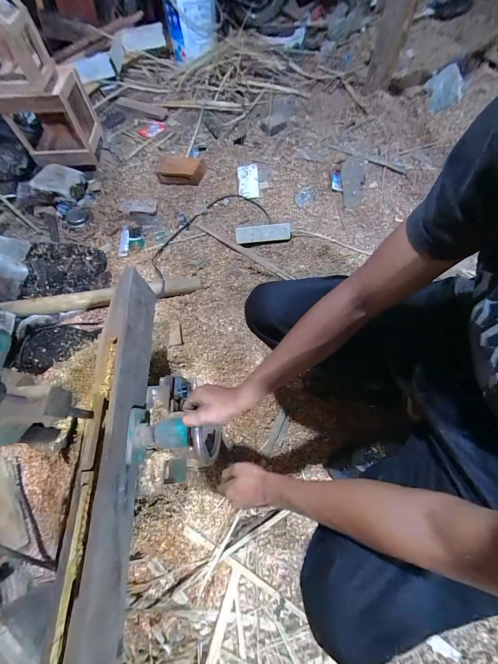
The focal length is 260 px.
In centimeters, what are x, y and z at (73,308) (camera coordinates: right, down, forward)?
(-56.4, -7.4, 84.3)

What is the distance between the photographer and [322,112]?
4.124 ft

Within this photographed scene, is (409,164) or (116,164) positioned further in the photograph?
(116,164)

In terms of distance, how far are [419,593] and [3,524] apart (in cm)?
87.4

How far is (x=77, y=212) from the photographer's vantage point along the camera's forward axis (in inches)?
45.16

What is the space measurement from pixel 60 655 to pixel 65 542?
127 millimetres

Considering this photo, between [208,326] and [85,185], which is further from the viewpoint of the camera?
[85,185]

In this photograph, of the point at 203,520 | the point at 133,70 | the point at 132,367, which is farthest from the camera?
the point at 133,70

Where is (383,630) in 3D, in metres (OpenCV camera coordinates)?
(0.152, 0.338, 0.297)

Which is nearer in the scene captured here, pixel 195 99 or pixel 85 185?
pixel 85 185

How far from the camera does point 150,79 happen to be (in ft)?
5.048

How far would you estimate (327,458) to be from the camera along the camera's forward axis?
0.712 meters

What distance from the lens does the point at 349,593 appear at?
1.023 feet

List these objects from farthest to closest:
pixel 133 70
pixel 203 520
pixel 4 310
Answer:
1. pixel 133 70
2. pixel 4 310
3. pixel 203 520

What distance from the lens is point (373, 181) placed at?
3.531 ft

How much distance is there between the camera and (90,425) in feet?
1.605

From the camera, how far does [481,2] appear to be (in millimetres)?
1397

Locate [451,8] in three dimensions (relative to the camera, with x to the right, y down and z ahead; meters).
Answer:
(1.136, -1.811, 1.472)

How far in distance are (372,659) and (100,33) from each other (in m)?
2.481

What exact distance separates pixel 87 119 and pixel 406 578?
6.088 ft

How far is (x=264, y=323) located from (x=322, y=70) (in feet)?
5.715

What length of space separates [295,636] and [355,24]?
273.9cm

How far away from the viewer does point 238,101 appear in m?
1.330
